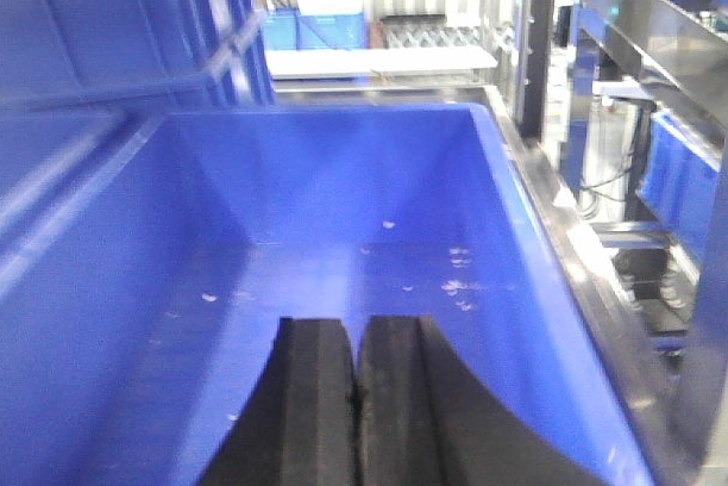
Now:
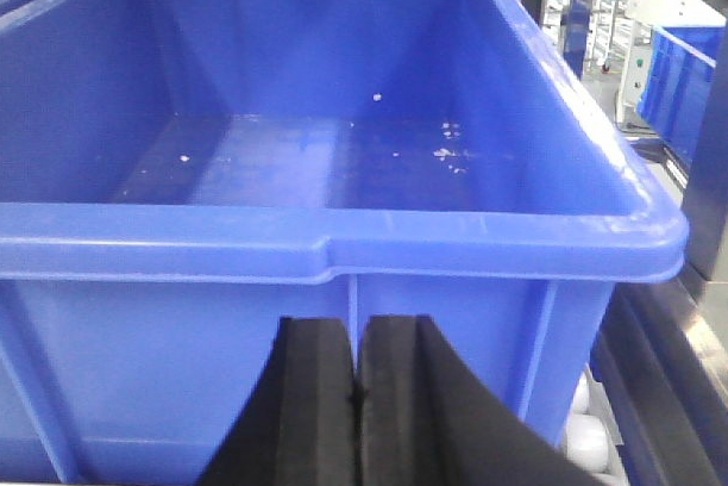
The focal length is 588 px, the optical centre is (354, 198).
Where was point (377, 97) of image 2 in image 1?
[389, 225]
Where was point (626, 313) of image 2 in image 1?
hidden
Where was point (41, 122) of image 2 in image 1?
[84, 304]
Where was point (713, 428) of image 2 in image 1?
out of view
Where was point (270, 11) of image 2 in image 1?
[288, 154]
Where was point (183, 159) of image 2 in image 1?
[209, 299]
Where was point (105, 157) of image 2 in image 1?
[139, 313]
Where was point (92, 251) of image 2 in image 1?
out of view
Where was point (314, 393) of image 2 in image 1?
on the gripper
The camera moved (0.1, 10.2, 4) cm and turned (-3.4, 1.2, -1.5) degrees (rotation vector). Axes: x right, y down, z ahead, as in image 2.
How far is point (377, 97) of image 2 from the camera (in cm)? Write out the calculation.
Same point in image 1: (389, 225)
Lens distortion: small
With the camera's turn undone = (389, 225) rotated by (3.4, -1.2, 1.5) degrees = (376, 191)
Shift in y = 191 - 97 = 94 px
Pixels from centre = 191 - 198 = -7 px
Depth = (focal length × move down - pixels from centre × move ahead) / shift = (588 × 10.2 - (-7) × 4) / 94 = (5997.6 - (-28)) / 94 = 6025.6 / 94 = 64.1 cm
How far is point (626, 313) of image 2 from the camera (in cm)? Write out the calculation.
Same point in image 1: hidden, so can't triangulate
Depth by eye ≈ 39.9 cm
